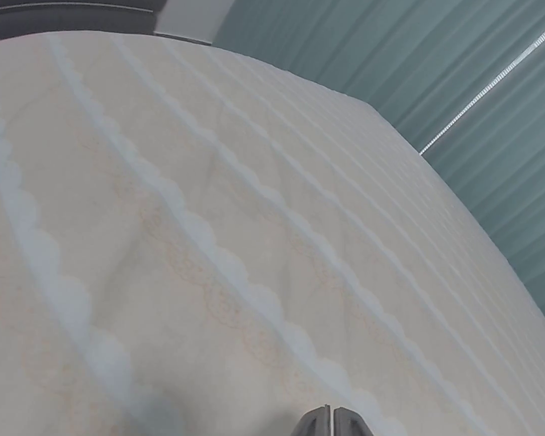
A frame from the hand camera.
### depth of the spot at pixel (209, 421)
9 centimetres

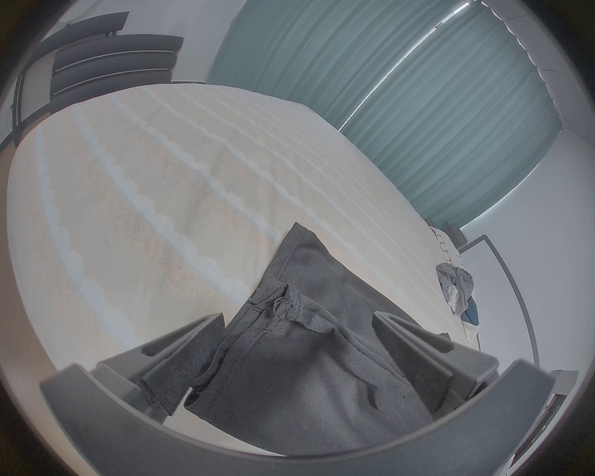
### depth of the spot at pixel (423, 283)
39 centimetres

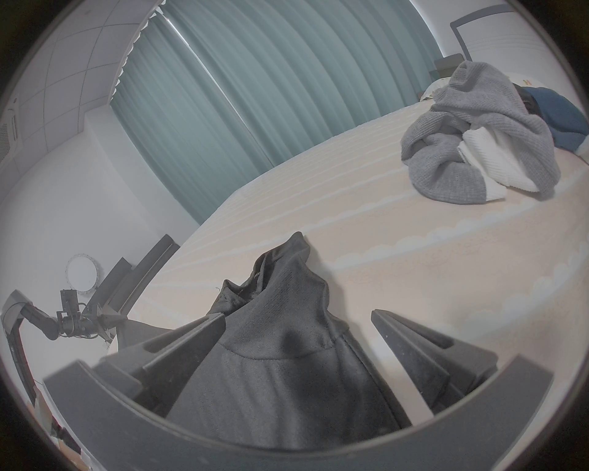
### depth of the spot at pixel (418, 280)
10 centimetres

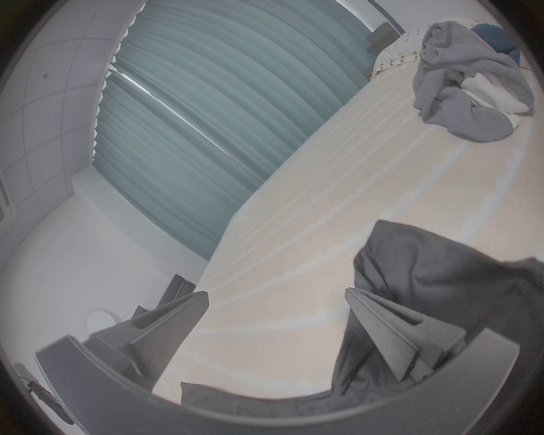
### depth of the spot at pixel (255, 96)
102 centimetres

